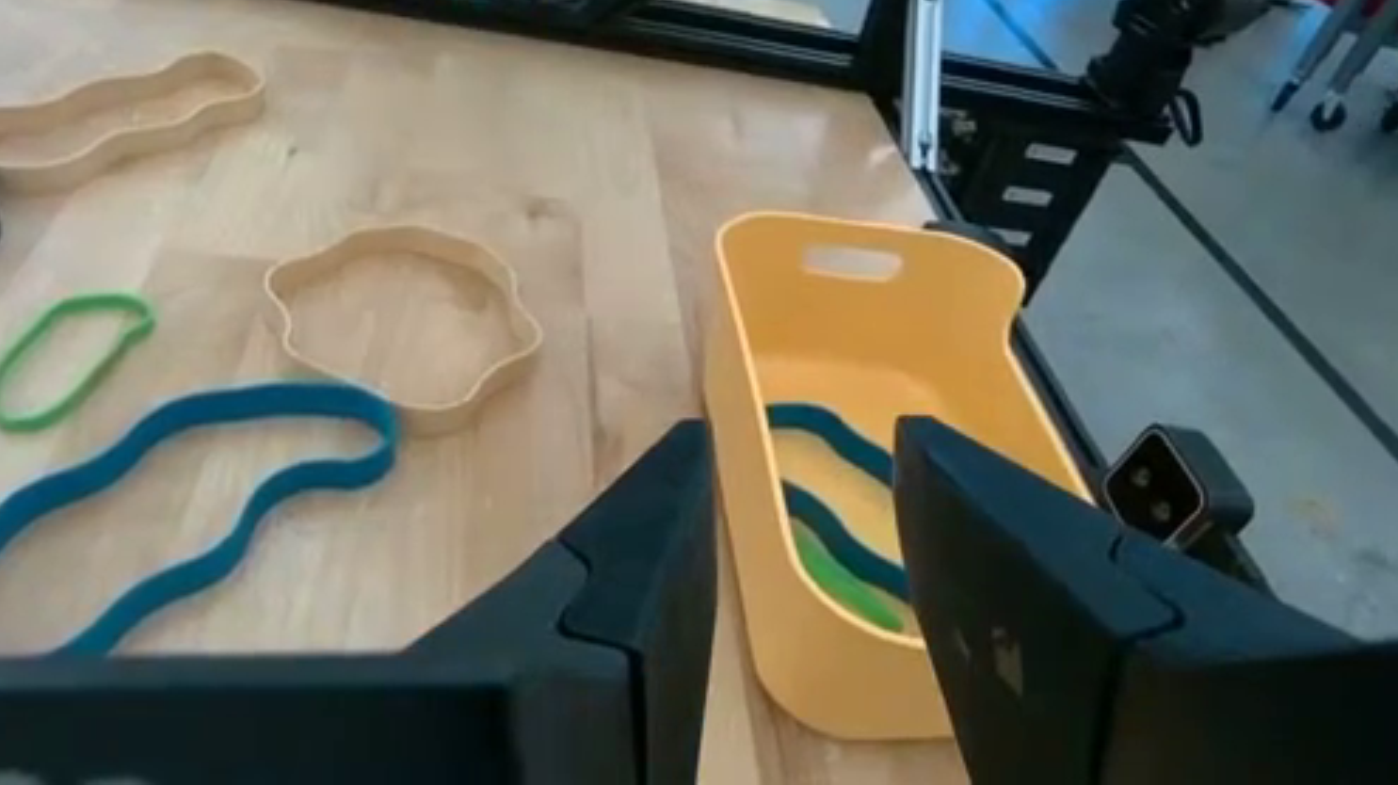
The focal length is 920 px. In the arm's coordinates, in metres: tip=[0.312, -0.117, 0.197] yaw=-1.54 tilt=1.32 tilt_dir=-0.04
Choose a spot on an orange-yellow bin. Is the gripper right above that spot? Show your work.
Orange-yellow bin: at (865, 306)
Where the gripper would land: below the image
Error right in the image ≈ 0.102 m
Error up in the image ≈ 0.262 m
Image right, in the arm's axes = (cos(yaw), sin(yaw)) = (cos(-1.54), sin(-1.54)) = (0.031, -1.000)
Image up, in the arm's axes = (-sin(yaw), cos(yaw)) = (1.000, 0.031)
Move = error right × image right + error up × image up = 0.102 × (0.031, -1.000) + 0.262 × (1.000, 0.031) = (0.265, -0.094) m
Target = tip + move = (0.312, -0.117) + (0.265, -0.094) = (0.577, -0.211) m
Length of the move = √(0.265² + (-0.094)²) = 0.281 m
Lined up (within 0.02 m)? 0.281 ≥ 0.02, so no
